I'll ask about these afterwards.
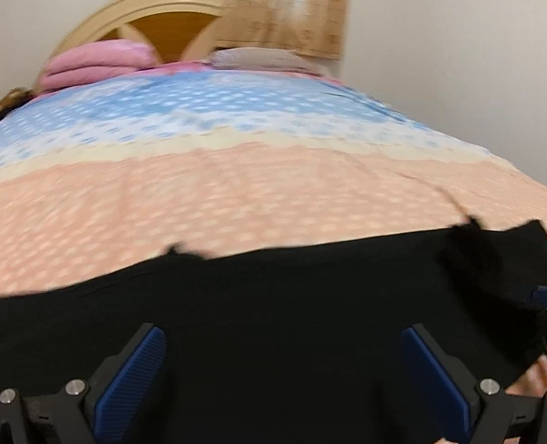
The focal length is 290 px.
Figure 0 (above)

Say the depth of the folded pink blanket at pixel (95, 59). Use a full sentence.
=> Seen from the camera, the folded pink blanket at pixel (95, 59) lies at a depth of 1.003 m.
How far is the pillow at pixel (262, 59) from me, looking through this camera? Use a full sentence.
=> The camera's distance to the pillow at pixel (262, 59) comes out to 1.390 m.
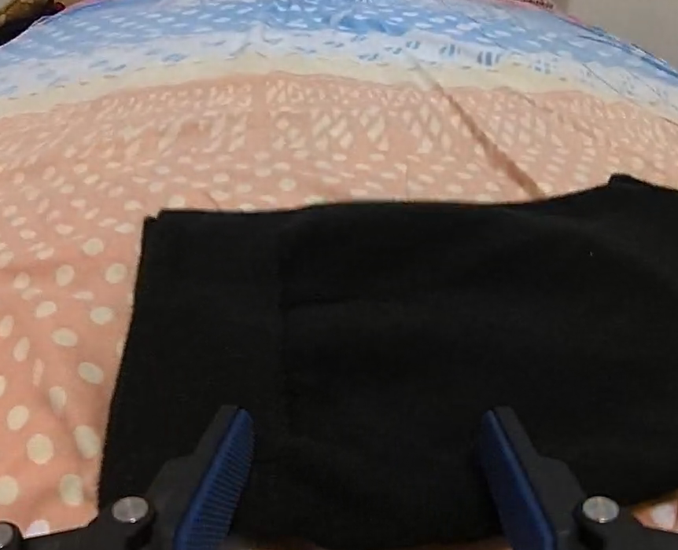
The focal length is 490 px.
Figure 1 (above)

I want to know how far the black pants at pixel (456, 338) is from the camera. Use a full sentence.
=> The scene depth at the black pants at pixel (456, 338) is 0.151 m.
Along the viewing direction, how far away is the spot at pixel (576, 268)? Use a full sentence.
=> The z-distance from the camera to the spot at pixel (576, 268) is 0.178 m.
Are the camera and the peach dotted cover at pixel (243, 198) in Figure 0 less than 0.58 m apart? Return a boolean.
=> true
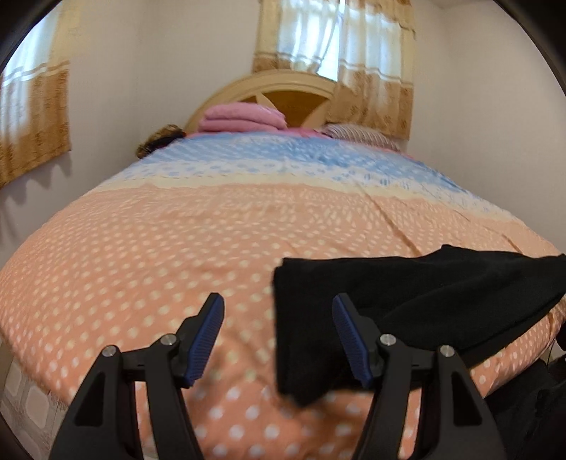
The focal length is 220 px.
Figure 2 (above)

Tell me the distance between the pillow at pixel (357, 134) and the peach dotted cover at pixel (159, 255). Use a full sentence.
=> Measured in 3D, the distance from the pillow at pixel (357, 134) to the peach dotted cover at pixel (159, 255) is 1.650 m.
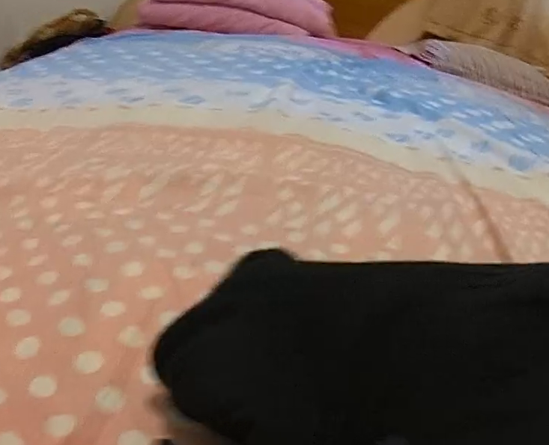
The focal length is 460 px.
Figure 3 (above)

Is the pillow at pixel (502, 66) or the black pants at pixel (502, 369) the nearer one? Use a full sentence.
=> Weighing the pillow at pixel (502, 66) against the black pants at pixel (502, 369) for camera distance, the nearer is the black pants.
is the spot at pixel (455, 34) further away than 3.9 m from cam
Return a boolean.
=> false
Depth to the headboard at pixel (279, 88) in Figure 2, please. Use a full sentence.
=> The camera is separated from the headboard at pixel (279, 88) in Figure 2 by 1.470 m.
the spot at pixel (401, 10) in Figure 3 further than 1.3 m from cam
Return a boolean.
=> true
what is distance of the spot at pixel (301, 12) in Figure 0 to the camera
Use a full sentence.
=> The range from the camera to the spot at pixel (301, 12) in Figure 0 is 1.470 m.
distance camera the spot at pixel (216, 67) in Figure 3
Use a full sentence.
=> The camera's distance to the spot at pixel (216, 67) in Figure 3 comes out to 0.699 m.
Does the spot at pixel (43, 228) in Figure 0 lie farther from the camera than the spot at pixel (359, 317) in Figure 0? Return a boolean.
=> true
